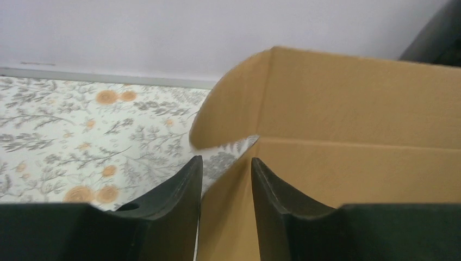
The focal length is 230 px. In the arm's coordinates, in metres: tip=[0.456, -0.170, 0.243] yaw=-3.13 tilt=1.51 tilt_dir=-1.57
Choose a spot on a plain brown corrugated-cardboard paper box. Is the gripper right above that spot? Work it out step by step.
Plain brown corrugated-cardboard paper box: at (353, 118)
Where the gripper would land: (224, 176)
Error right in the image ≈ 0.101 m
Error up in the image ≈ 0.047 m
Image right, in the arm's axes = (cos(yaw), sin(yaw)) = (cos(-3.13), sin(-3.13)) = (-1.000, -0.012)
Image up, in the arm's axes = (-sin(yaw), cos(yaw)) = (0.012, -1.000)
Move = error right × image right + error up × image up = 0.101 × (-1.000, -0.012) + 0.047 × (0.012, -1.000) = (-0.100, -0.048) m
New position = tip + move = (0.456, -0.170) + (-0.100, -0.048) = (0.356, -0.218) m
Length of the move = √((-0.100)² + (-0.048)²) = 0.111 m
Lined up (within 0.02 m)? 0.111 ≥ 0.02, so no
